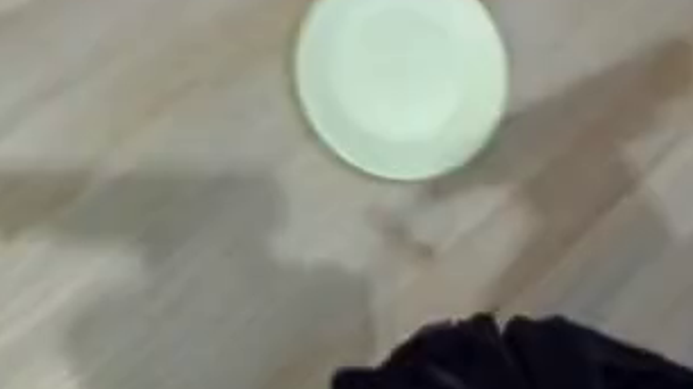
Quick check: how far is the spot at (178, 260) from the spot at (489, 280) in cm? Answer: 16.6
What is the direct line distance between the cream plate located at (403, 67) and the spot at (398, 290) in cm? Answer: 11.7
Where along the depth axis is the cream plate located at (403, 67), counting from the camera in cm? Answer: 44.6
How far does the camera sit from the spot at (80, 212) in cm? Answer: 39.4
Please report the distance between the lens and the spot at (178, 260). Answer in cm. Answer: 40.3
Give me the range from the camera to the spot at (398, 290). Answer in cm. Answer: 43.2
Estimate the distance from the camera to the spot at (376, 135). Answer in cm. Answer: 43.7
